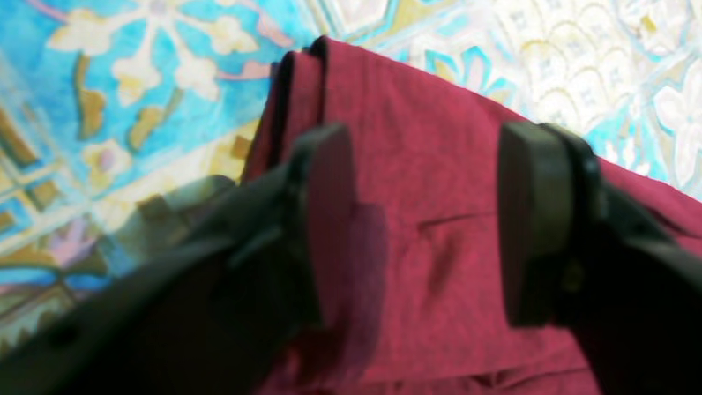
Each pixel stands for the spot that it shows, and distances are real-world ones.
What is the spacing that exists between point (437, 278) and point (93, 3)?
14.5 centimetres

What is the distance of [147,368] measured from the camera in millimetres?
68

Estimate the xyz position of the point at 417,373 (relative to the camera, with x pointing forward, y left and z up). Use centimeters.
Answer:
(17.8, -2.5, -6.5)

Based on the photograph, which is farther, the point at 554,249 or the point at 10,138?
the point at 10,138

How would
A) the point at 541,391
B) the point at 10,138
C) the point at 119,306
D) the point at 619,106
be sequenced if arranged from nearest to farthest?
the point at 119,306 → the point at 10,138 → the point at 541,391 → the point at 619,106

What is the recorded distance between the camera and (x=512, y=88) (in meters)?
0.224

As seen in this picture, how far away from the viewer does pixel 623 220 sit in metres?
0.076

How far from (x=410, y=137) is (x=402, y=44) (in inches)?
1.77

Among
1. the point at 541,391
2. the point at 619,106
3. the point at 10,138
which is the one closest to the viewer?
the point at 10,138

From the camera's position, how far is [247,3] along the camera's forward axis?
0.175 metres

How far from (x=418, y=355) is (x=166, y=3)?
14.8 centimetres

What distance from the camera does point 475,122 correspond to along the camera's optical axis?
19.8cm

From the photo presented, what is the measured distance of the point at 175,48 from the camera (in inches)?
6.56

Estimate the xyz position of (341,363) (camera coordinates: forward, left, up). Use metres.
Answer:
(0.167, 0.002, -0.056)

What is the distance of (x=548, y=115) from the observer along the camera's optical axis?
9.19 inches

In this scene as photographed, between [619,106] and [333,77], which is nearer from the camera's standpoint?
[333,77]

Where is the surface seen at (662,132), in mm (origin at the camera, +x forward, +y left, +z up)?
(275, -199, 41)

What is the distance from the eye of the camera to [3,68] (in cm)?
15.1

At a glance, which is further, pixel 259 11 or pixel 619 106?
pixel 619 106

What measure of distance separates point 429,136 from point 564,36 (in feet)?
0.383

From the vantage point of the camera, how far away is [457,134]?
0.629ft

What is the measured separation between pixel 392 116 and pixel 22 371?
0.458 ft

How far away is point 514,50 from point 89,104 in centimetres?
17.5
